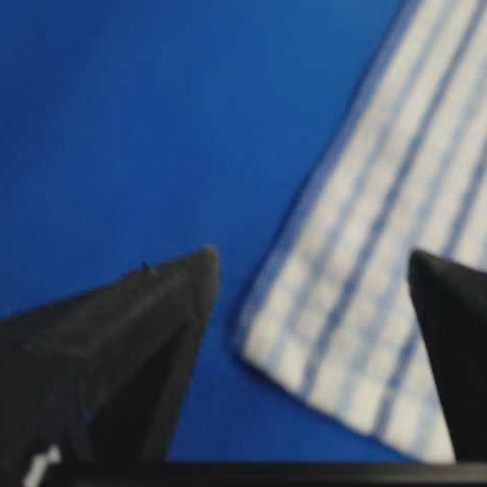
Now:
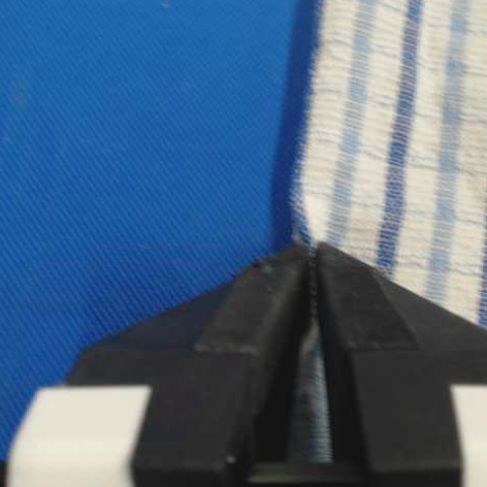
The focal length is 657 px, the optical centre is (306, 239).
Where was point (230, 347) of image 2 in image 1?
on the gripper
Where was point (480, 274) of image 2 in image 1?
out of view
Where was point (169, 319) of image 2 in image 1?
on the gripper
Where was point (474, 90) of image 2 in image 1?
out of view
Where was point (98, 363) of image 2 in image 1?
on the gripper
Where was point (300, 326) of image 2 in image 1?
on the gripper
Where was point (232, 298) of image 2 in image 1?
on the gripper
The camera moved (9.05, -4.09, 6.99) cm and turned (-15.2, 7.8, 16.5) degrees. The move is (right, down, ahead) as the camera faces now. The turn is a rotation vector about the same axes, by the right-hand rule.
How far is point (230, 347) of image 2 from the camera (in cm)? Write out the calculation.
In image 1: it moves with the camera, so can't triangulate
Depth: about 8.8 cm
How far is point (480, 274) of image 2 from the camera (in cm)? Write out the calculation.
In image 1: out of view, so can't triangulate
Depth: about 16.4 cm
